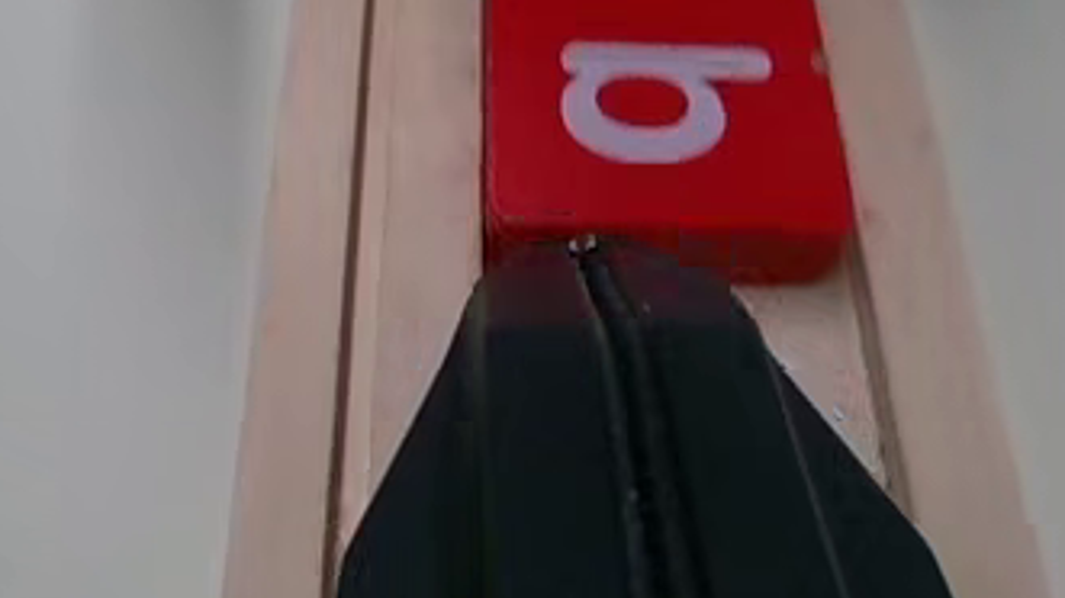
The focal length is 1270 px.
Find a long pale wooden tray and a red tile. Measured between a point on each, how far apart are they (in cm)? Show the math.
Long pale wooden tray: pixel (368, 262), depth ≈ 11.2 cm
Red tile: pixel (661, 114), depth ≈ 11.2 cm
Offset in the image plane ≈ 2.9 cm
Depth offset = 11.2 - 11.2 = 0.0 cm
Straight-line distance = √(offset in the image plane² + depth offset²) = √(2.9² + 0.0²) = 2.9 cm
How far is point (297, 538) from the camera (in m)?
0.099
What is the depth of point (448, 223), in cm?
11.3
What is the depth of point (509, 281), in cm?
8.4
